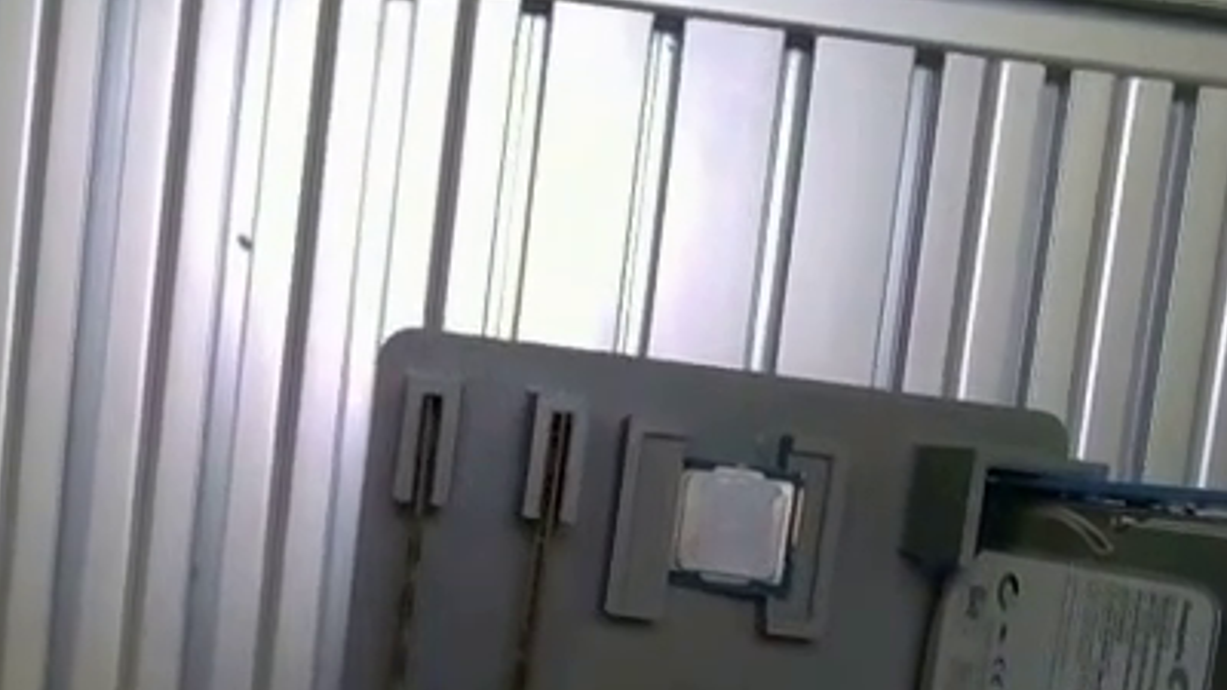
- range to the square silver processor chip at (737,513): 35 cm
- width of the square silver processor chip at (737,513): 3 cm
